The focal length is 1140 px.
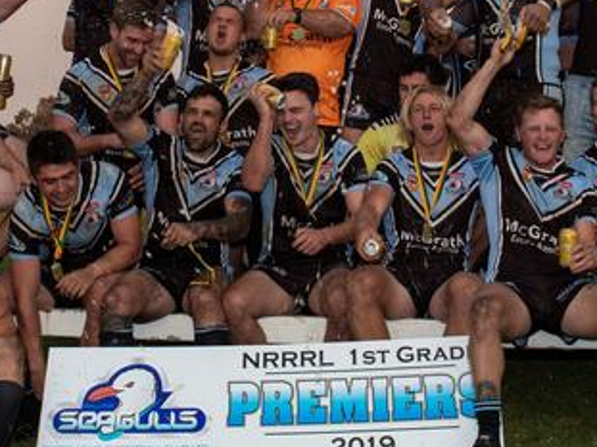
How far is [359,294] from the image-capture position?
5.27m

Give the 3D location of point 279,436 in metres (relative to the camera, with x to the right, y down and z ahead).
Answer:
(-0.08, 0.91, 4.92)

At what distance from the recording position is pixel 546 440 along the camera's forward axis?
5187 millimetres

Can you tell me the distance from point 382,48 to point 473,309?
2.72m

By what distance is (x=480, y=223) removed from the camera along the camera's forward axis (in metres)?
5.84

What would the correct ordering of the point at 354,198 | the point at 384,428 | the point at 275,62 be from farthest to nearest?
the point at 275,62
the point at 354,198
the point at 384,428

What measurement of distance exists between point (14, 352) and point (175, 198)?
167 centimetres

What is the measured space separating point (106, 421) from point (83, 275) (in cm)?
94

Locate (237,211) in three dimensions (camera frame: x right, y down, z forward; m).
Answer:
(-0.32, -0.06, 6.04)

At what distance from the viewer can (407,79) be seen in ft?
21.8

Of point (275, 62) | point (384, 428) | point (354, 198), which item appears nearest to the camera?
point (384, 428)

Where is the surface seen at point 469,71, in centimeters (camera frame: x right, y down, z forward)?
(112, -99, 741)

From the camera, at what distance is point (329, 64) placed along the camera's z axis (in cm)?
745

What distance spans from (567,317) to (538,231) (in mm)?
458

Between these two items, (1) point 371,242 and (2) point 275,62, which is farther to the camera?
(2) point 275,62

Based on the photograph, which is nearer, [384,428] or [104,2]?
[384,428]

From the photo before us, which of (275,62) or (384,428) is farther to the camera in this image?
(275,62)

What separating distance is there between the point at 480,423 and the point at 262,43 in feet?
10.7

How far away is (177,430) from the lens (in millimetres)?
4979

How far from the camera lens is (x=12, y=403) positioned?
182 inches

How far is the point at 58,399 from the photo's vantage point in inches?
200

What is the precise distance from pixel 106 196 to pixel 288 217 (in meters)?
0.96

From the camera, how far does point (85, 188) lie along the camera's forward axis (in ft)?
19.2
